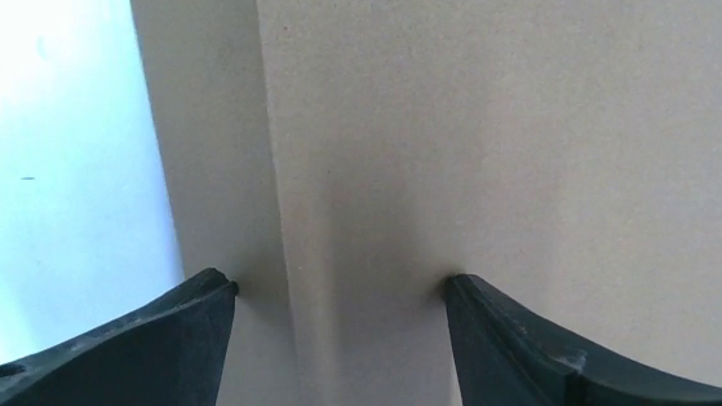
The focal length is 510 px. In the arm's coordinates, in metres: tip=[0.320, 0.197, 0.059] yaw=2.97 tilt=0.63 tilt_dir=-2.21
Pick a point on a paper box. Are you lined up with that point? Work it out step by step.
Paper box: at (492, 105)
Spot straight below the gripper: (341, 284)
Error right in the picture ≈ 0.032 m
Error up in the picture ≈ 0.052 m
Picture right, in the arm's axes = (cos(yaw), sin(yaw)) = (cos(2.97), sin(2.97)) = (-0.985, 0.171)
Picture up, in the arm's axes = (-sin(yaw), cos(yaw)) = (-0.171, -0.985)
Move = error right * picture right + error up * picture up = 0.032 * (-0.985, 0.171) + 0.052 * (-0.171, -0.985) = (-0.040, -0.046) m
Target = tip + move = (0.320, 0.197) + (-0.040, -0.046) = (0.280, 0.151) m
Distance to move = sqrt((-0.040)^2 + (-0.046)^2) = 0.061 m
Lined up (within 0.02 m)? 0.061 >= 0.02, so no
